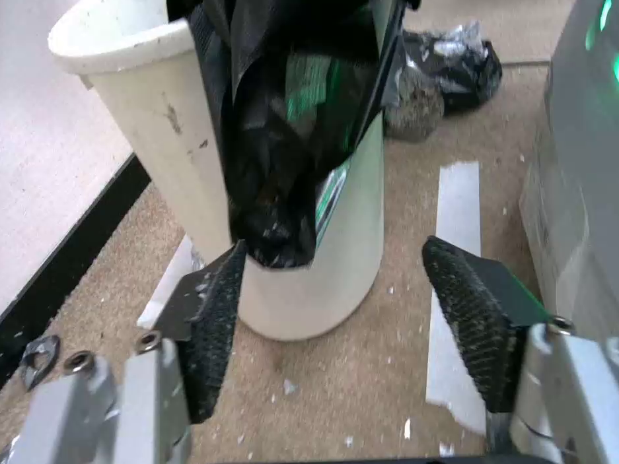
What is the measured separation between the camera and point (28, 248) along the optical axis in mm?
457

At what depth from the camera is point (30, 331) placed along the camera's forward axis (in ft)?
1.495

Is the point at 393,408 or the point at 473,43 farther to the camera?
the point at 473,43

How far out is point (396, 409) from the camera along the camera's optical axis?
0.985 feet

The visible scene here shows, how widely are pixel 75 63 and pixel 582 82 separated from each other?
12.77 inches

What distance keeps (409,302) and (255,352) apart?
6.87 inches

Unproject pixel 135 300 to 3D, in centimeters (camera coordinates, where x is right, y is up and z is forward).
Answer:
(-25.0, -7.4, 46.5)

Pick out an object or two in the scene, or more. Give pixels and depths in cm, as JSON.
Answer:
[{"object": "bin", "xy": [160, 158], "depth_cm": 21.9}]

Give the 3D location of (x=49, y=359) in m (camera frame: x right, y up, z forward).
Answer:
(-0.352, -0.130, 0.436)

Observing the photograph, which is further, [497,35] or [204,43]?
[497,35]

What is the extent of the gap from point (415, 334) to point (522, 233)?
0.161 meters

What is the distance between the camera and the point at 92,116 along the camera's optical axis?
526mm

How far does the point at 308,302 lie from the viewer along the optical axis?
12.14 inches

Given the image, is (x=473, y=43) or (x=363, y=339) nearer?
(x=363, y=339)

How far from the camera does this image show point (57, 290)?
485 mm

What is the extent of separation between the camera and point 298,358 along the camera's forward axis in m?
0.345

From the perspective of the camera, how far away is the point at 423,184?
0.446m

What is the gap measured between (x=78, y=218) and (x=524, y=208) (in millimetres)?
635
